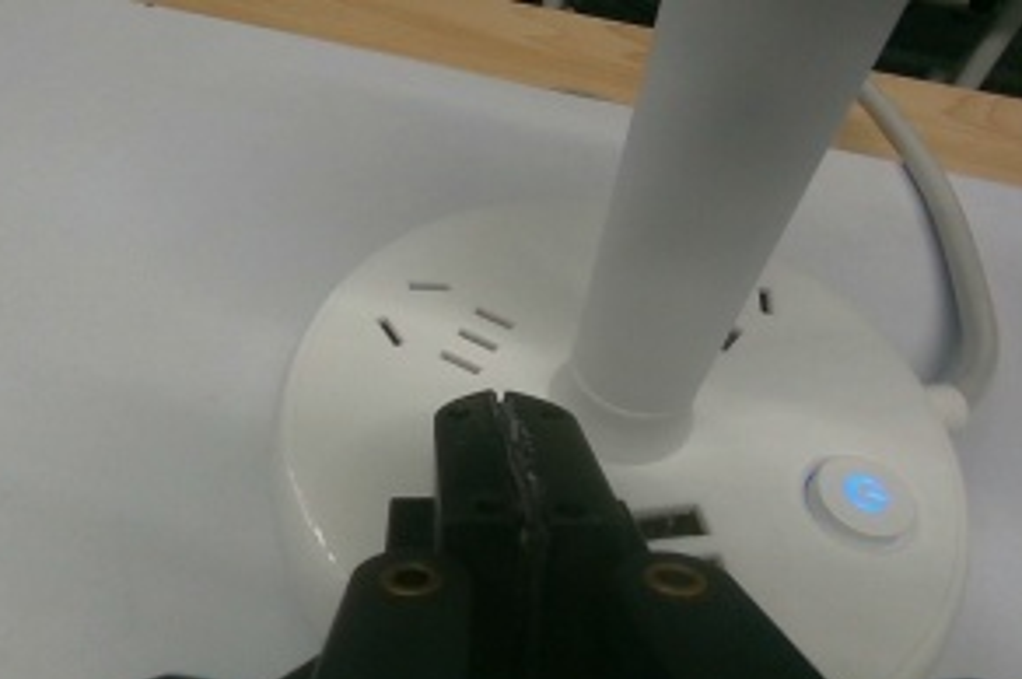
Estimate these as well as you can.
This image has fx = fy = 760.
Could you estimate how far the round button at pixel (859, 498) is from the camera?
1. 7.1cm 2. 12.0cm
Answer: 2.
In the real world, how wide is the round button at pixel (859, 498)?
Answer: 1.7cm
